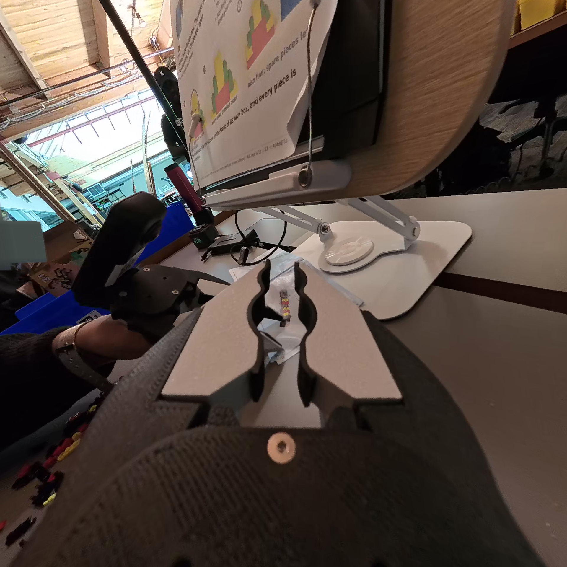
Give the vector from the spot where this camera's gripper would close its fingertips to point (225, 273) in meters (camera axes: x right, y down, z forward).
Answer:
(-0.114, -0.006, 0.318)

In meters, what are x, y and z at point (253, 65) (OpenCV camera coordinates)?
(-0.021, -0.153, 0.167)

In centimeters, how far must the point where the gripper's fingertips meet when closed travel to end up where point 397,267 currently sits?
15.8

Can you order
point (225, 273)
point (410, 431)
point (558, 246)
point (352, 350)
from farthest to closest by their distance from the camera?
point (225, 273) → point (558, 246) → point (352, 350) → point (410, 431)

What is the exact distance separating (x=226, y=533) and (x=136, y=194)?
20.5 centimetres

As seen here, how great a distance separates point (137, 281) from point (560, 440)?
0.30m

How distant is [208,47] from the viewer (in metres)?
0.22

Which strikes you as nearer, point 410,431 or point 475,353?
point 410,431

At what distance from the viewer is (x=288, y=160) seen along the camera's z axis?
164mm

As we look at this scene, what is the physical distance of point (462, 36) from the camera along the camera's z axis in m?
0.09

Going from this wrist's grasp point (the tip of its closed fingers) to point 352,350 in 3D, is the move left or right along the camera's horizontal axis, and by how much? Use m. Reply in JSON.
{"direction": "right", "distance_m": 0.022}

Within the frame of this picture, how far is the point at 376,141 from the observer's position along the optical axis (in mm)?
119

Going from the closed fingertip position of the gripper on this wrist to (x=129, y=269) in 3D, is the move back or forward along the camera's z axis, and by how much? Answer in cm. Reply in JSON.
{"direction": "forward", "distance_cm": 7.8}

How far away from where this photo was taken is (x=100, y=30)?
12.612 ft

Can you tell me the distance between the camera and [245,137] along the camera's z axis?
0.20 metres

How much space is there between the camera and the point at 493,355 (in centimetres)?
15.3

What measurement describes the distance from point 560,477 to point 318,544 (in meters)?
0.14

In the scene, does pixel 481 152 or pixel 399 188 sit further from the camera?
pixel 481 152

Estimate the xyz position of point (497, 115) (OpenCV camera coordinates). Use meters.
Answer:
(2.005, -1.576, 2.226)

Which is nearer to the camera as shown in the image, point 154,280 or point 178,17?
point 154,280

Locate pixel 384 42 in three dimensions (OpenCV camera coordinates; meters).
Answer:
(0.044, -0.106, 0.104)

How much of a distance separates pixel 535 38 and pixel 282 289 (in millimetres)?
1491

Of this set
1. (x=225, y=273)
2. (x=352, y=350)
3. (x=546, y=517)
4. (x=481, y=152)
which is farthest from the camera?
(x=481, y=152)

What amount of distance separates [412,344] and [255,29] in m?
0.25

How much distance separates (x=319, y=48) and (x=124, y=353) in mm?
303

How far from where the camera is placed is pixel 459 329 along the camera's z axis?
0.577 ft

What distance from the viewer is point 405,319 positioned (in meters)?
0.20
